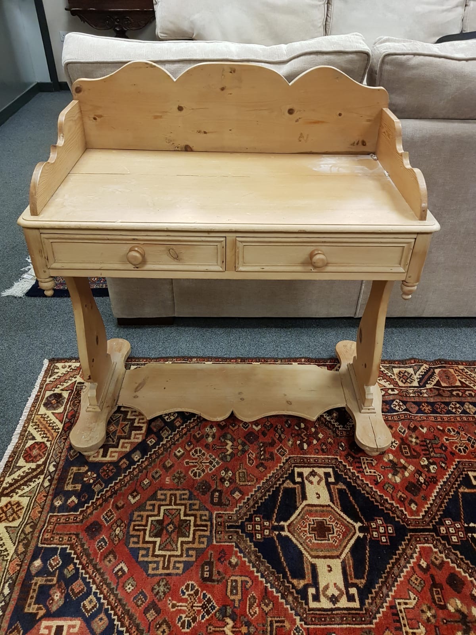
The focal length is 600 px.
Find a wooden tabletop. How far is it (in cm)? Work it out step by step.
Pixel: (228, 193)
Edges: (25, 212), (434, 219)
Apparent span = sqrt((434 - 25)^2 + (219 - 212)^2) = 409 px
Actual span: about 99.4 cm
Distance from the camera = focal length * actual span / apparent span = 600 * 99.4 / 409 = 145.8 cm
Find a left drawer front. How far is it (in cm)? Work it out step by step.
Pixel: (135, 254)
Edges: (46, 253), (224, 255)
Apparent span = sqrt((224 - 46)^2 + (255 - 253)^2) = 178 px
Actual span: about 40.8 cm
Distance from the camera = focal length * actual span / apparent span = 600 * 40.8 / 178 = 137.5 cm
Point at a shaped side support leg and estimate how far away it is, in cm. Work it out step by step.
Pixel: (95, 369)
Edges: (86, 279), (98, 447)
Apparent span = sqrt((98 - 86)^2 + (447 - 279)^2) = 168 px
Actual span: about 49.3 cm
Distance from the camera = focal length * actual span / apparent span = 600 * 49.3 / 168 = 176.1 cm
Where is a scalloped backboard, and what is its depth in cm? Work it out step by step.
Pixel: (230, 110)
Edges: (75, 97), (379, 115)
Apparent span = sqrt((379 - 75)^2 + (115 - 97)^2) = 305 px
Actual span: about 80.8 cm
Distance from the camera = focal length * actual span / apparent span = 600 * 80.8 / 305 = 159.0 cm
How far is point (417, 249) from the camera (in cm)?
137.8
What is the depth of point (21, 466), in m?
1.666
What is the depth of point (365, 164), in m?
1.597
